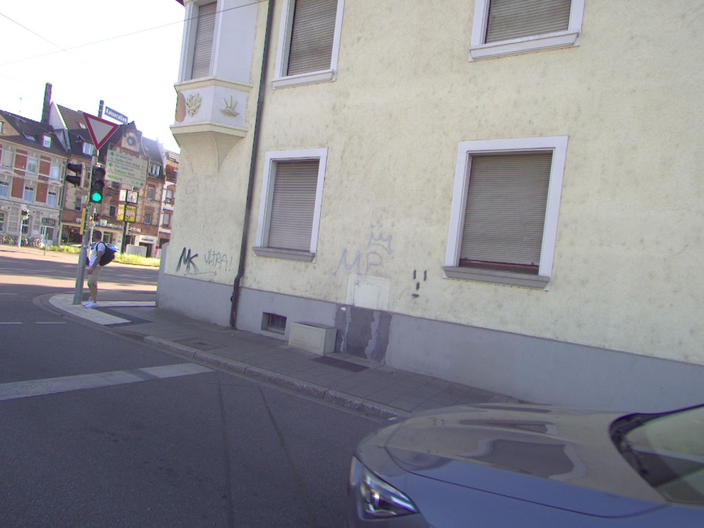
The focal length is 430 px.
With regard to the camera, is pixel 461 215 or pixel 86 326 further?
pixel 86 326

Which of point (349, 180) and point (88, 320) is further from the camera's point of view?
point (88, 320)

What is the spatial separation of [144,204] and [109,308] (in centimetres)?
5981

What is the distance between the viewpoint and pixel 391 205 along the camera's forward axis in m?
7.41

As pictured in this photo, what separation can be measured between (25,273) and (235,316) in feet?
38.9

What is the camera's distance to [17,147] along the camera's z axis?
49.3 metres

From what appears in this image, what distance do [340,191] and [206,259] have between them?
364 centimetres

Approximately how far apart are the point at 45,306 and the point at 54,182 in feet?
175

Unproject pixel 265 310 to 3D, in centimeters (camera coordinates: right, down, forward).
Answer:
(-172, 89, 854)

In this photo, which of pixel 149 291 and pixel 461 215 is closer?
pixel 461 215

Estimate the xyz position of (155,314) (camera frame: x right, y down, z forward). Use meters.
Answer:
(-4.45, 1.10, 9.72)

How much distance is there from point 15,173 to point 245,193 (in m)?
54.9

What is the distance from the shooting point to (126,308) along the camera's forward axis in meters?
10.1

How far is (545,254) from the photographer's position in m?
6.20

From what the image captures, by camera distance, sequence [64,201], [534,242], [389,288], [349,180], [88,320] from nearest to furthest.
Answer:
[534,242] < [389,288] < [349,180] < [88,320] < [64,201]

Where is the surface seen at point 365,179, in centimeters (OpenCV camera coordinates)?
(24, -143, 769)

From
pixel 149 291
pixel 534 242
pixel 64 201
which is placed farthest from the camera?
pixel 64 201

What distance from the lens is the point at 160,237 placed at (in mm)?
66126

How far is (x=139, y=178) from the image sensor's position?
10.9 m

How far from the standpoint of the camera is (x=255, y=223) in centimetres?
895

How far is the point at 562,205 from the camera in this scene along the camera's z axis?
6127mm

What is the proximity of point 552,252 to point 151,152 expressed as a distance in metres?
71.7

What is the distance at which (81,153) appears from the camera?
5526 cm
